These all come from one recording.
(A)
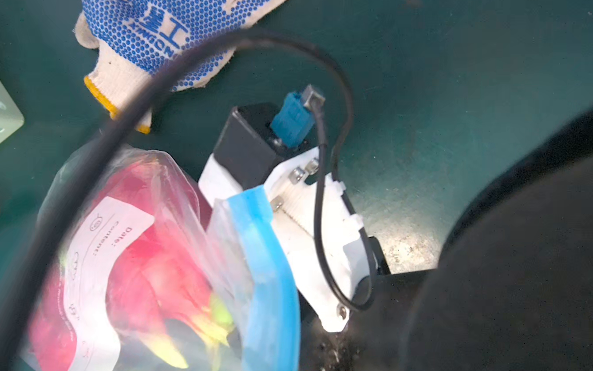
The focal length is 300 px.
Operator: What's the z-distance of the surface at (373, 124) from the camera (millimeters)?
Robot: 280 mm.
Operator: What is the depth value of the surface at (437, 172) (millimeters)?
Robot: 286 mm.
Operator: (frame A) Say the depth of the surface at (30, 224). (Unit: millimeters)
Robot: 301 mm.
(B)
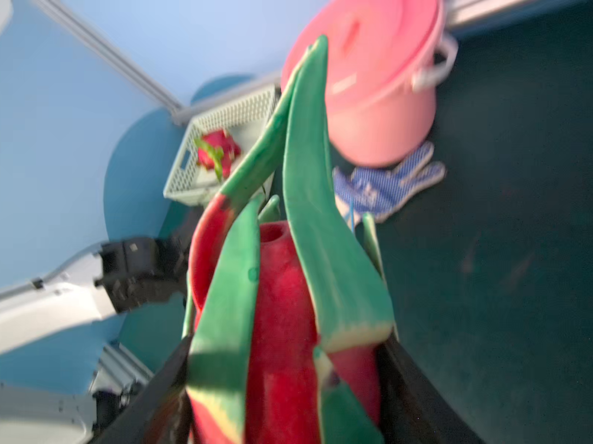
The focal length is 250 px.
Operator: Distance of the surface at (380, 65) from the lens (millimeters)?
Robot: 278 mm.
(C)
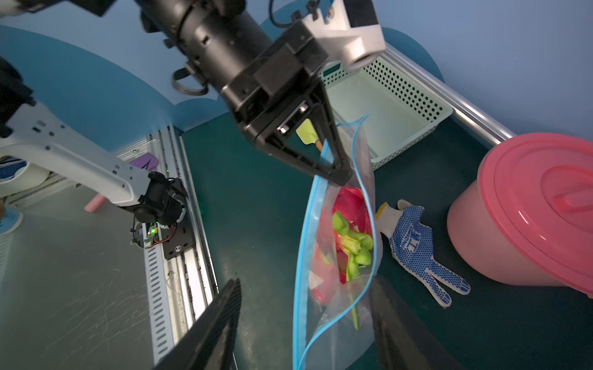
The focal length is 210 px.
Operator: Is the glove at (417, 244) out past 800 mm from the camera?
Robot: No.
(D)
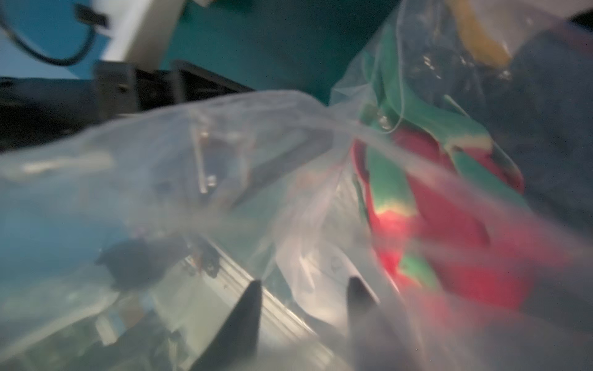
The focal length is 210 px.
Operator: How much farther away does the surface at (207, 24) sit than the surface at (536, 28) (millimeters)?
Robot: 160 mm.
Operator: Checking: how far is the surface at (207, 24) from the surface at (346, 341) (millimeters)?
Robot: 341 mm.
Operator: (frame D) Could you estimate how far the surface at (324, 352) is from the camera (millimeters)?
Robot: 112 mm.
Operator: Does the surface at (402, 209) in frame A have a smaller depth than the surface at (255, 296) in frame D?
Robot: No.
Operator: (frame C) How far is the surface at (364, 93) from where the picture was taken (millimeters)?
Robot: 682 mm.
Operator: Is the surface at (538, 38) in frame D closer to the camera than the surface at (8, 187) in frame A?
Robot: Yes.
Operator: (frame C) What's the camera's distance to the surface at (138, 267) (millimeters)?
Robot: 495 mm.
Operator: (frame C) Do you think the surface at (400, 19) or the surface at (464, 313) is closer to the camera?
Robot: The surface at (464, 313).
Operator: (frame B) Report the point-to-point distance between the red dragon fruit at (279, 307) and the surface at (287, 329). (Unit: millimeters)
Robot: 6 mm.
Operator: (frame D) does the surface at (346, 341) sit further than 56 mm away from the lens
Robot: Yes.
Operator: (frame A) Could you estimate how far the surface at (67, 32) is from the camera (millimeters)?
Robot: 271 mm.
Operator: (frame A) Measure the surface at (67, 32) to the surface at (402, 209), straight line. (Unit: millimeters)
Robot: 353 mm.
